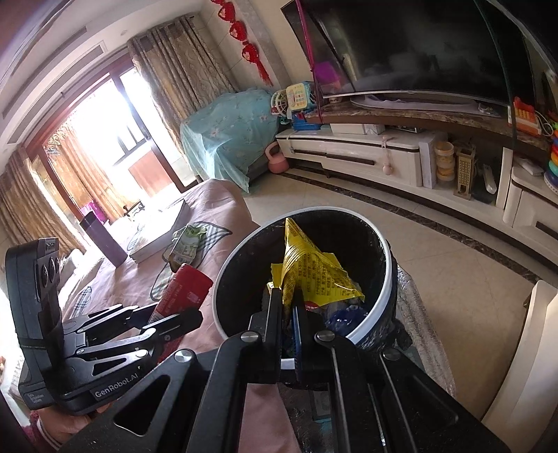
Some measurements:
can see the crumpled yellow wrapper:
Yep.
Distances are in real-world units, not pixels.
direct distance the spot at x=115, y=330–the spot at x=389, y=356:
20.4 centimetres.
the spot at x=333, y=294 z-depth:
12.1 centimetres.
